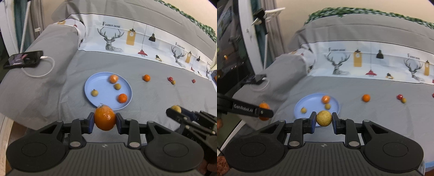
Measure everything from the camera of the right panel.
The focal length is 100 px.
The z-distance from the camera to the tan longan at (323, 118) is 4.9 inches.
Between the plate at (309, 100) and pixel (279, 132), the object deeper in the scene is the plate at (309, 100).
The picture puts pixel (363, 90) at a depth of 20.8 inches.
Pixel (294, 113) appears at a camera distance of 16.2 inches.
